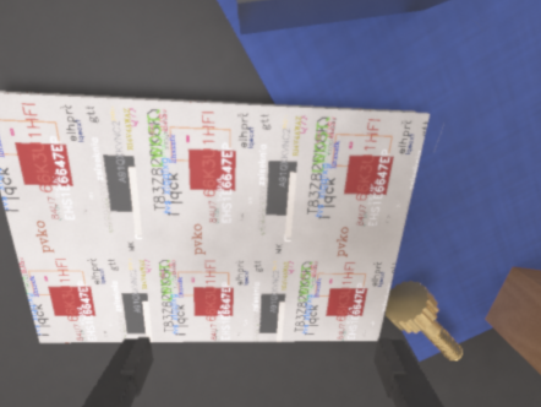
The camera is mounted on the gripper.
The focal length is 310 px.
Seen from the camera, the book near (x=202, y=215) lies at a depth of 6.4 inches.
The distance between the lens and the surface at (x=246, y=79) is 6.1 inches.
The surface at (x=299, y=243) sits 6.8 inches from the camera.
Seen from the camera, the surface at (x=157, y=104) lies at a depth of 5.5 inches.
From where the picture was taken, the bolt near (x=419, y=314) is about 7.0 inches away.
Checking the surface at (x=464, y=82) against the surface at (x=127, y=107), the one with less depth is the surface at (x=127, y=107).
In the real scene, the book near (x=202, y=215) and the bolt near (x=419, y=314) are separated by 5.2 inches, point to point.
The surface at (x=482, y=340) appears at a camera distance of 9.1 inches.
